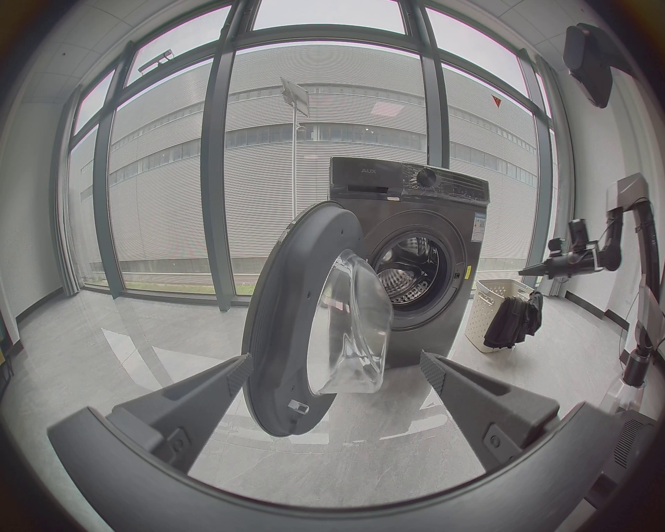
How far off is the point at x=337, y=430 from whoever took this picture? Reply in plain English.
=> The point at x=337, y=430 has a depth from the camera of 47.2 centimeters.
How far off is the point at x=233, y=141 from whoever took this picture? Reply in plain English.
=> The point at x=233, y=141 has a depth from the camera of 94.7 centimeters.
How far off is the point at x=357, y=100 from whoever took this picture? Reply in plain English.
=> The point at x=357, y=100 has a depth from the camera of 89.7 centimeters.
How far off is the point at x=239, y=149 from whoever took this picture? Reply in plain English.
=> The point at x=239, y=149 has a depth from the camera of 96.8 centimeters.
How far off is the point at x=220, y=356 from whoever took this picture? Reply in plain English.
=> The point at x=220, y=356 has a depth from the camera of 75.6 centimeters.
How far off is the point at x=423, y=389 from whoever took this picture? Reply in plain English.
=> The point at x=423, y=389 has a depth from the camera of 60.5 centimeters.
